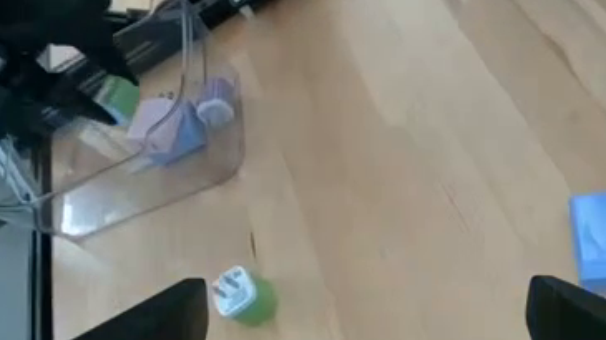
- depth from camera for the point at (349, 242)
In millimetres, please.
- 420 millimeters.
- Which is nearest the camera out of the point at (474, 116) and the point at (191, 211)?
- The point at (474, 116).
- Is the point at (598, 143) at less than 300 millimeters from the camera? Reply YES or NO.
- NO.
